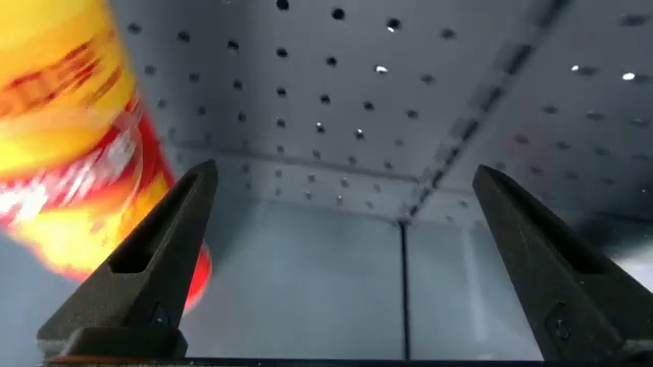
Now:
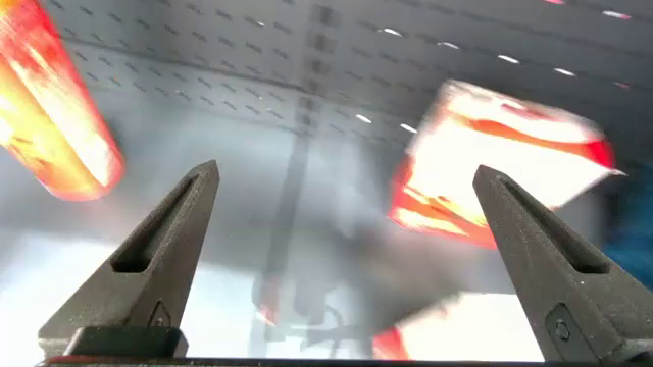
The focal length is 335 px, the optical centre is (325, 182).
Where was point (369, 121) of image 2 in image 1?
hidden
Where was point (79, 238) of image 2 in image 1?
out of view
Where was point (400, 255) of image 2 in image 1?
out of view
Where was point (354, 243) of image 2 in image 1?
out of view
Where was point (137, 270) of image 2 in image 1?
on the gripper
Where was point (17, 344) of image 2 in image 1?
out of view
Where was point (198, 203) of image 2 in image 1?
on the gripper
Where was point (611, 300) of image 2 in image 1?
on the gripper
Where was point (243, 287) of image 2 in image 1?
out of view
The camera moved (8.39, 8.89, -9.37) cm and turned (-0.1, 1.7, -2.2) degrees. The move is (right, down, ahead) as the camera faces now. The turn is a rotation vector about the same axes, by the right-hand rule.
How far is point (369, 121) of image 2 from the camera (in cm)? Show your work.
In image 1: hidden, so can't triangulate
Depth ~ 40.4 cm
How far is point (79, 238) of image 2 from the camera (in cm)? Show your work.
In image 1: out of view, so can't triangulate
Depth ~ 30.1 cm
